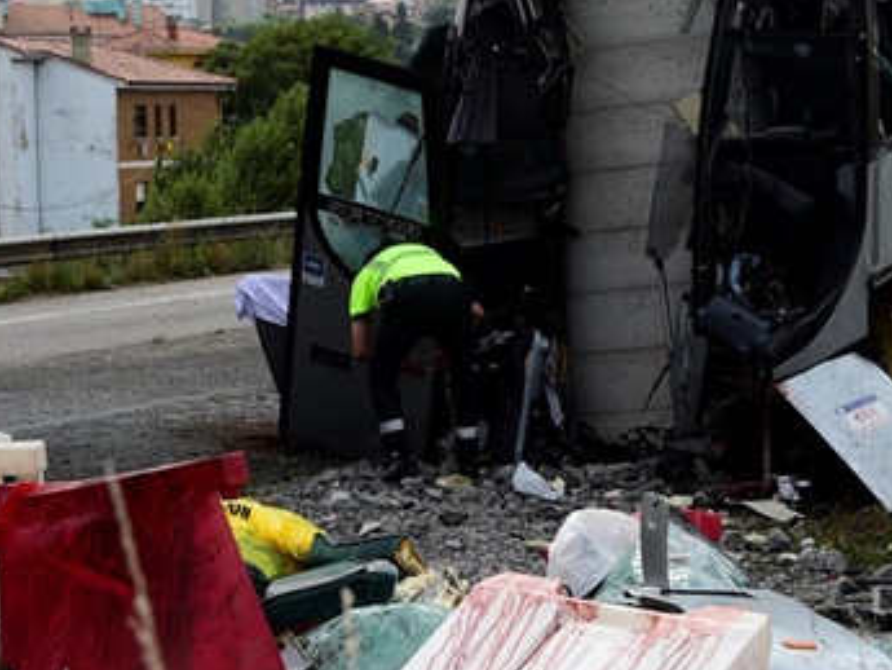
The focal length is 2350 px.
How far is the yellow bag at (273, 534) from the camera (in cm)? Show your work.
Edge pixels: (233, 535), (324, 535)
Actual span ≈ 31.4 cm
Apparent span = 324 − 233 = 91 px
Distance = focal length × actual span ÷ apparent span = 2350 × 31.4 ÷ 91 = 810.9 cm
